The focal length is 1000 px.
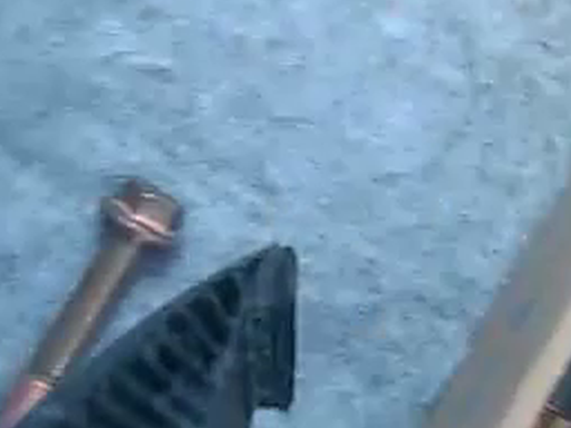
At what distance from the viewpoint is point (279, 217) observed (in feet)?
0.782

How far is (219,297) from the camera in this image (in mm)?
113

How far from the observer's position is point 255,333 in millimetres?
112

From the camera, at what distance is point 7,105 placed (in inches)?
9.27

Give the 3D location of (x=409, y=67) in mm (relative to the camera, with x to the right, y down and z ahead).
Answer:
(30, -35, 239)

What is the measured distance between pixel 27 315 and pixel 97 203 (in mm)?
29

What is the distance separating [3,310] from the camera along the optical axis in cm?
23.6

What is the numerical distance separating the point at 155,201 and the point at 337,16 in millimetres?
62

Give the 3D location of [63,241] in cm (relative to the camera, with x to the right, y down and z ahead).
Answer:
(-5.0, 0.6, 23.6)

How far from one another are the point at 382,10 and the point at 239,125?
0.145ft

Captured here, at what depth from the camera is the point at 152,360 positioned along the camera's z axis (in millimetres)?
101

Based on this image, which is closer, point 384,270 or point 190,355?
point 190,355

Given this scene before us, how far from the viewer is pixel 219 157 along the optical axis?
238 millimetres

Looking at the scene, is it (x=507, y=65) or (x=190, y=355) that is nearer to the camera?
(x=190, y=355)

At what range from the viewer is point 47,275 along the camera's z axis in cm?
23.6

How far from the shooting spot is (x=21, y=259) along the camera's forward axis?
0.236m

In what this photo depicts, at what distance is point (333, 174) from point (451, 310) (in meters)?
0.043

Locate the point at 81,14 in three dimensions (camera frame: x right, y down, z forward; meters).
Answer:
(-0.047, -0.047, 0.236)

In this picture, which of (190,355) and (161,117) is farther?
(161,117)

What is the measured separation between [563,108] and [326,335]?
0.259ft

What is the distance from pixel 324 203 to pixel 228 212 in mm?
22
